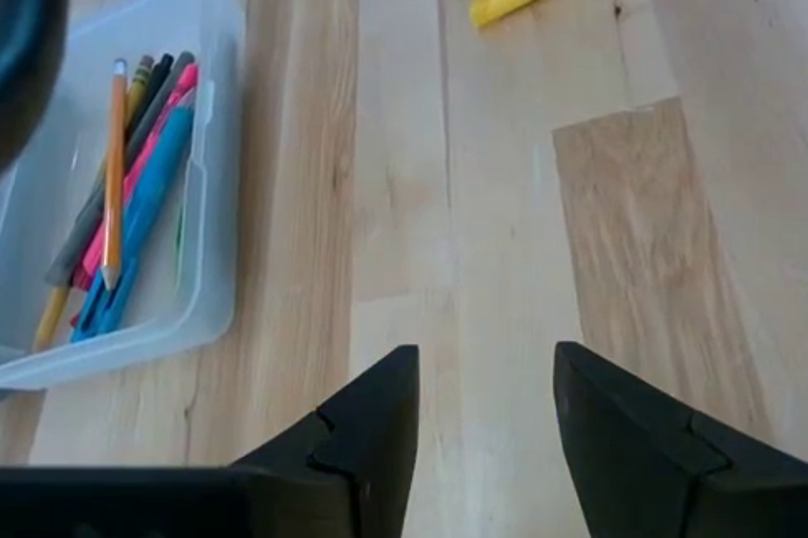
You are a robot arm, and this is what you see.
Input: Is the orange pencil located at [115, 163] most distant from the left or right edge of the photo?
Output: Right
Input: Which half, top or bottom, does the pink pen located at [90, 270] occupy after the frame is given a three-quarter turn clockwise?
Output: Bottom
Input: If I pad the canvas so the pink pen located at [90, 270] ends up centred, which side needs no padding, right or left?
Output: Right
